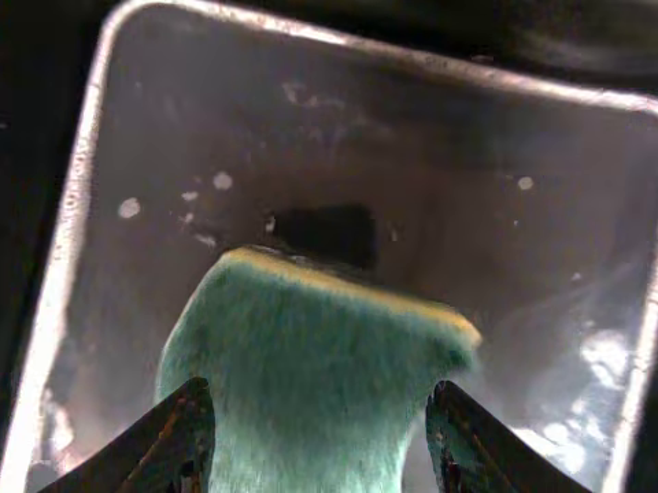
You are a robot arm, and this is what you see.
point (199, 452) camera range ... 9 cm
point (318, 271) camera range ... 13 cm
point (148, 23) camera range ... 12 cm
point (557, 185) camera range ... 13 cm
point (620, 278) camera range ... 13 cm
